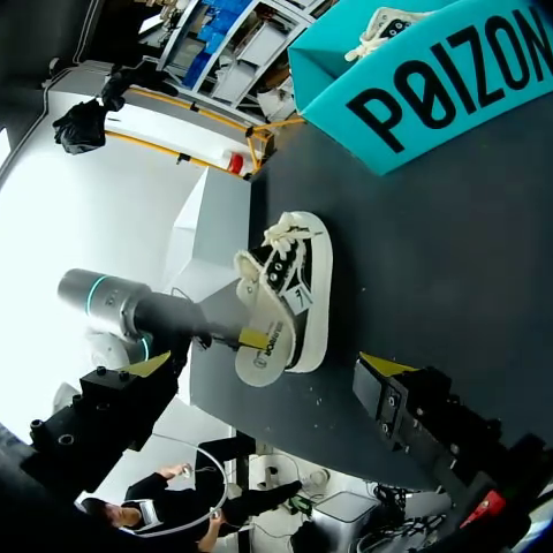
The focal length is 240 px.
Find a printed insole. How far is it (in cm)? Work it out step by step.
Position in the image: (259, 368)
Edge pixels: (254, 385), (278, 310)
Size in the image = √((278 - 254)² + (385 - 310)²) = 79 px
Actual size ≈ 10.5 cm
Depth = focal length · actual size / size in the image = 240 · 10.5 / 79 = 31.9 cm
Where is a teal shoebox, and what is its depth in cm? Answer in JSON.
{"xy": [410, 108], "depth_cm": 18.5}
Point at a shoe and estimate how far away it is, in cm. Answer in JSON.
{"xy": [285, 273], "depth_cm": 33.2}
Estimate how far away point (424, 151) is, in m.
0.239
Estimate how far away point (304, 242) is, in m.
0.349
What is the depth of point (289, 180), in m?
0.518
